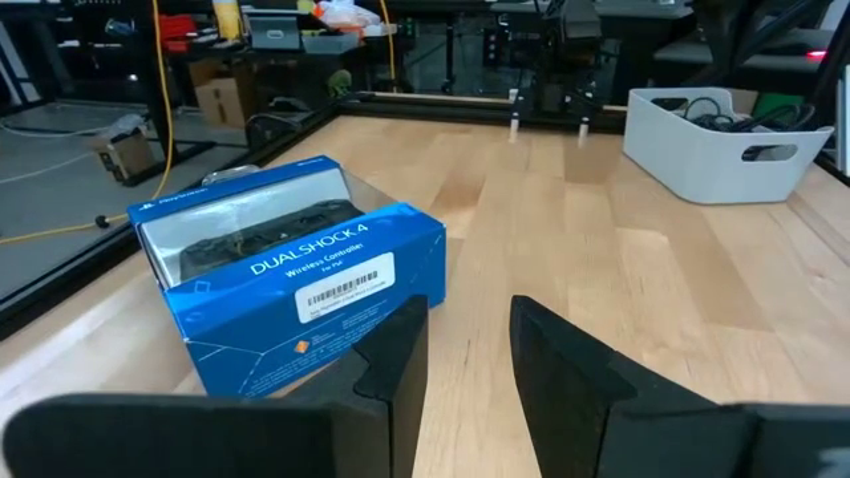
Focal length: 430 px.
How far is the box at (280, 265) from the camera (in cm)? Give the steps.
Actual size ≈ 16.7 cm
Edge pixels: (171, 312), (413, 208)
Size in the image = √((413 − 171)² + (312 − 208)²) = 263 px
Distance = focal length × actual size ÷ size in the image = 430 × 16.7 ÷ 263 = 27.3 cm
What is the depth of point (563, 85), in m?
0.664
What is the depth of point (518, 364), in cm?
9.5
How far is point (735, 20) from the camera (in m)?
0.435
